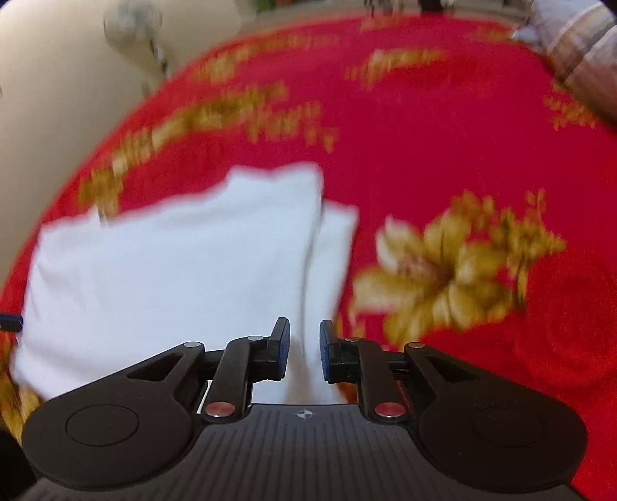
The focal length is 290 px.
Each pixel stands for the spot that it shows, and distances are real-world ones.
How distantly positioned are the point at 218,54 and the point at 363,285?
50.08 inches

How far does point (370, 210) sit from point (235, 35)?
206.0 cm

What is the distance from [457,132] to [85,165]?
2.970 feet

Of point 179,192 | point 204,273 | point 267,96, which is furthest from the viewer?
point 267,96

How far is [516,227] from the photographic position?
222 mm

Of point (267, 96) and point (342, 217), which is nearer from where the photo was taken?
point (342, 217)

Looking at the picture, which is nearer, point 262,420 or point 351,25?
point 262,420

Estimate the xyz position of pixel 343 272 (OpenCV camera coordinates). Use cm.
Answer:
(3.1, 1.2, 23.3)

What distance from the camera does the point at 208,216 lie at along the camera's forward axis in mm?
290

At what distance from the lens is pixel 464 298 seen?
0.199m

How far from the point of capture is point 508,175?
0.263 meters

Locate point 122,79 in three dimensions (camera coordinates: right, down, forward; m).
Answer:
(-1.289, -1.268, 1.447)

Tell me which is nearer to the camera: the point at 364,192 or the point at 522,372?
the point at 522,372

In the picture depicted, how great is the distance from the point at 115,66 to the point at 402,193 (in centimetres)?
219.3

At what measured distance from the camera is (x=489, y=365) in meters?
0.165

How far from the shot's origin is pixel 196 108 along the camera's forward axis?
58.8cm

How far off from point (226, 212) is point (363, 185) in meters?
0.145

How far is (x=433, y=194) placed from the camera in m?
0.268

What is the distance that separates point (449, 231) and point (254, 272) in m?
0.177

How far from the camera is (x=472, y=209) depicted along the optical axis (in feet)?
0.807

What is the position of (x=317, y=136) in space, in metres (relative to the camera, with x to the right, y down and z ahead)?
(0.018, -0.167, 0.372)

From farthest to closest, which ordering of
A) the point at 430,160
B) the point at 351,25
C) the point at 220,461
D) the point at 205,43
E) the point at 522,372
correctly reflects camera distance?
1. the point at 205,43
2. the point at 351,25
3. the point at 430,160
4. the point at 522,372
5. the point at 220,461

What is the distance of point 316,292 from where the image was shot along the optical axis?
0.221 meters
